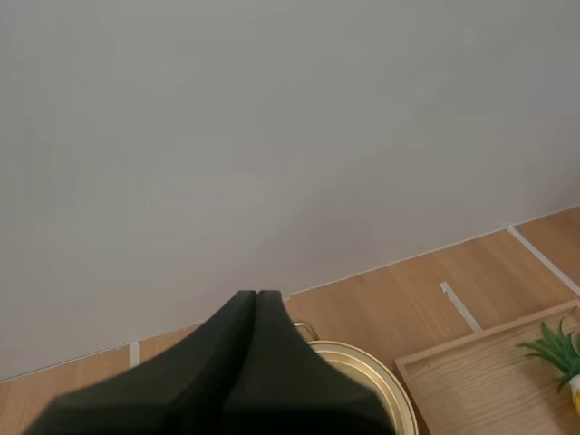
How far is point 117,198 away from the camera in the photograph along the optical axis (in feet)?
1.077

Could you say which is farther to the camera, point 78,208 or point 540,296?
point 540,296

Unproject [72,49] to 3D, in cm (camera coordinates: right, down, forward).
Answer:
(-15.1, -11.3, 23.6)

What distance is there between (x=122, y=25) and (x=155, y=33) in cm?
2.0

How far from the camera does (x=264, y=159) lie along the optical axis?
1.131 ft

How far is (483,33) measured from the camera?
318mm

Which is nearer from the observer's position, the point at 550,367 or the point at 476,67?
the point at 476,67

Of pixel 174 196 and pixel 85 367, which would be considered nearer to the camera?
pixel 174 196

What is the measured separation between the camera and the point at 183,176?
0.332 meters

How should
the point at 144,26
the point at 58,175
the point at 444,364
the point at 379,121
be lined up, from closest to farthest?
the point at 144,26
the point at 58,175
the point at 379,121
the point at 444,364

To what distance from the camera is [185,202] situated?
353 millimetres

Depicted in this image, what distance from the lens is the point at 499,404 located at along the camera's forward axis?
1.274 feet

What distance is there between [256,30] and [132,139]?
0.134m

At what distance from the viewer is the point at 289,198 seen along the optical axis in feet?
1.287

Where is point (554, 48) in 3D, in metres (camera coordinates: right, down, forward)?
(0.261, -0.170, 0.353)

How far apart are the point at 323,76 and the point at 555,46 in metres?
0.250

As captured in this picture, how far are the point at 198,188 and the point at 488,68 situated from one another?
1.018 feet

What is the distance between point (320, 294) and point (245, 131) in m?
0.297

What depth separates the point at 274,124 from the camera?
321 mm

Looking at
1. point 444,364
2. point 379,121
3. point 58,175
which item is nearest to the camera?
point 58,175

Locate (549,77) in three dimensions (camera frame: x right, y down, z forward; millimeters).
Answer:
(276, -152, 380)

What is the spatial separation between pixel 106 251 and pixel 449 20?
15.57 inches

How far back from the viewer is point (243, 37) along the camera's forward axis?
10.28 inches
